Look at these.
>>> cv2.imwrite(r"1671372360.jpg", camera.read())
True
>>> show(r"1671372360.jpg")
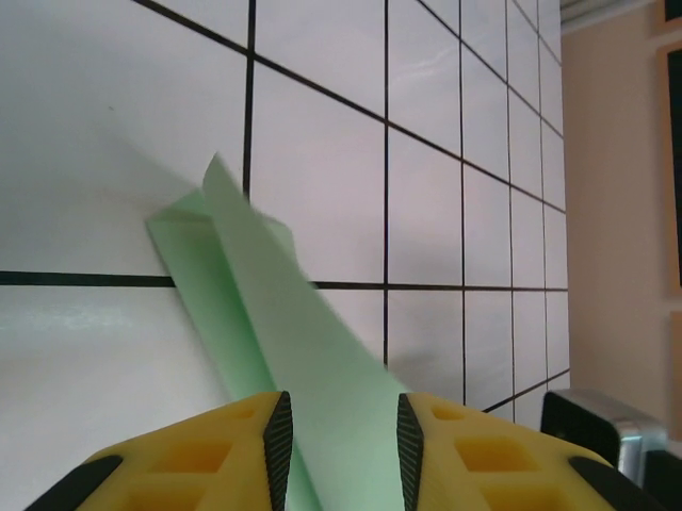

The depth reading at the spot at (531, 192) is 0.451 m.
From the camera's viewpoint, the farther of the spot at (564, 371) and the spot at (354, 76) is the spot at (564, 371).
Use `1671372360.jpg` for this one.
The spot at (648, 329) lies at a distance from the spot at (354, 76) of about 0.513 m.
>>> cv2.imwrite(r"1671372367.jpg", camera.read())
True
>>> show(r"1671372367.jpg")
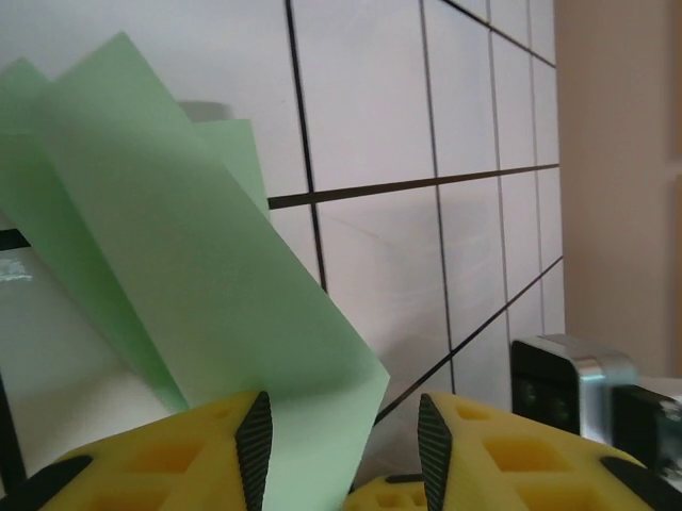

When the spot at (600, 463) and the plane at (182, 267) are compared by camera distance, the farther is the plane at (182, 267).
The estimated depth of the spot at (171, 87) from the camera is 0.111 m.
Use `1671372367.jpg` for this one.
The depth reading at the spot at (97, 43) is 0.097 m.
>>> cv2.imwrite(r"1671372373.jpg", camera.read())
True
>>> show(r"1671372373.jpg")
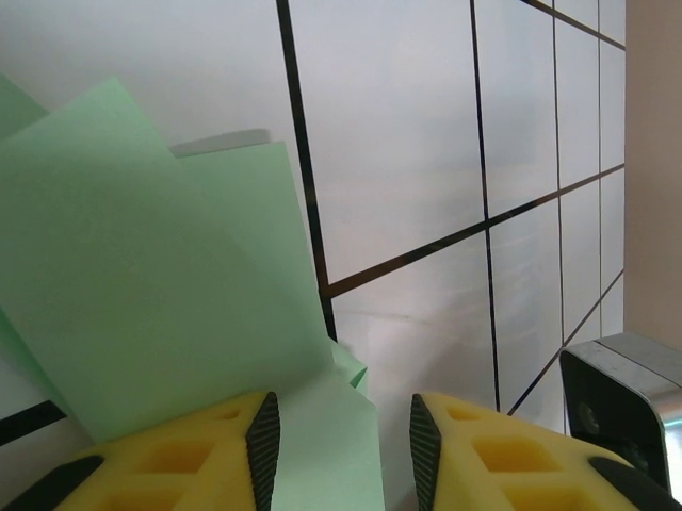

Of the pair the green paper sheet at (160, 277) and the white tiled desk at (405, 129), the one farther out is the white tiled desk.
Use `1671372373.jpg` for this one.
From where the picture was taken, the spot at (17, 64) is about 0.064 m away.
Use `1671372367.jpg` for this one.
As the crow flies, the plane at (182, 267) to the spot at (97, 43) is 0.057 m.
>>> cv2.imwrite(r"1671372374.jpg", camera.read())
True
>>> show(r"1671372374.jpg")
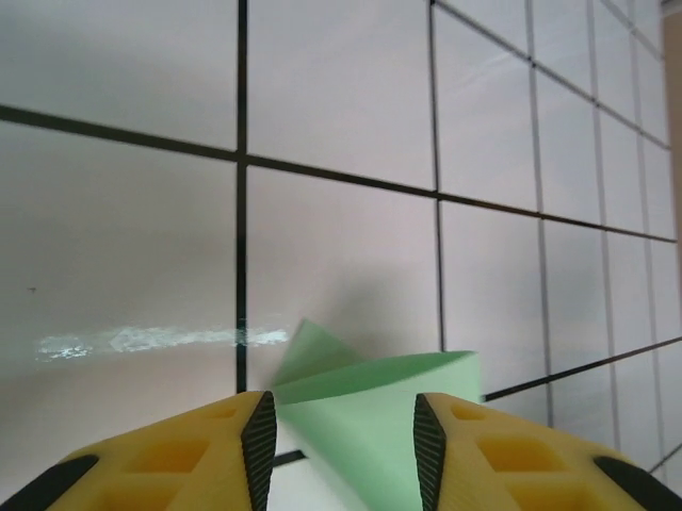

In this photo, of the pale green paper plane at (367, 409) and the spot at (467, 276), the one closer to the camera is the pale green paper plane at (367, 409).
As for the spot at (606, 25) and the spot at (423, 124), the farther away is the spot at (606, 25).
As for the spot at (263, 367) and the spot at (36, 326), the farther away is the spot at (263, 367).
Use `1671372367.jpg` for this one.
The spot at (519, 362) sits 0.176 m from the camera.
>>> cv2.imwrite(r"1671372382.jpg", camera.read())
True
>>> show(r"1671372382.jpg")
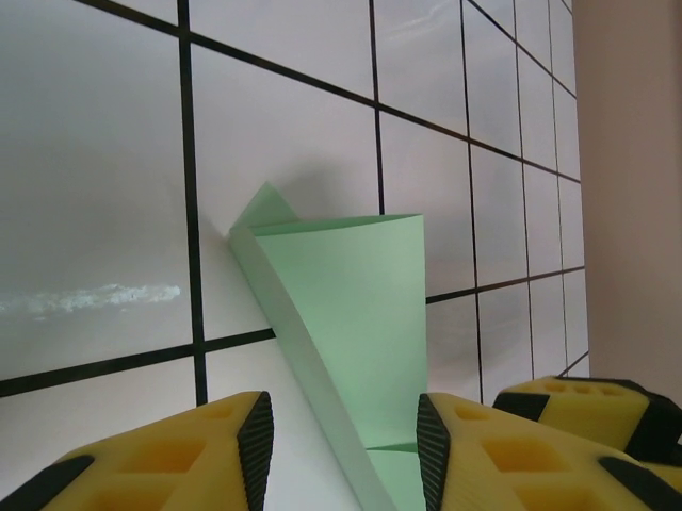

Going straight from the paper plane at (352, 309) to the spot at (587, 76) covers 0.551 m.
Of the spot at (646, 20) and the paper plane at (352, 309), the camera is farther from the spot at (646, 20).
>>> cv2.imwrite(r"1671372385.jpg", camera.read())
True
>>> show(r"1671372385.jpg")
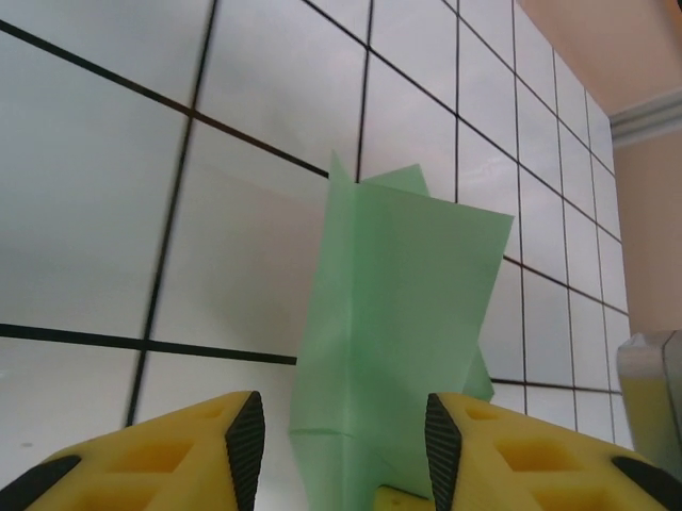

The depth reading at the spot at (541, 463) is 0.071 m.
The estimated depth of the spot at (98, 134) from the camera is 0.157 m.
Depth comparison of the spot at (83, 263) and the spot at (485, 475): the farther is the spot at (83, 263).
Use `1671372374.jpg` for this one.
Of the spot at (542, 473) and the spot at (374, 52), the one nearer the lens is the spot at (542, 473).
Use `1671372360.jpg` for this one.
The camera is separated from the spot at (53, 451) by 0.124 m.
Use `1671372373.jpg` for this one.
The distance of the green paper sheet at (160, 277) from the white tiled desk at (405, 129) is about 0.093 m.
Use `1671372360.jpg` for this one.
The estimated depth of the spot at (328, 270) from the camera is 0.215 m.
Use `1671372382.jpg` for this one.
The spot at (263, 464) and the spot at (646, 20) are 0.651 m apart.
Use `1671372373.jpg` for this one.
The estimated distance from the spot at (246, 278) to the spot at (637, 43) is 0.474 m.
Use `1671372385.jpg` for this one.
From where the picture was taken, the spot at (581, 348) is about 0.431 m away.
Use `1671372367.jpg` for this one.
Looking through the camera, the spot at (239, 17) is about 0.128 m away.
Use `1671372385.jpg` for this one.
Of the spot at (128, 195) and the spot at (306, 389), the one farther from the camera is the spot at (306, 389).
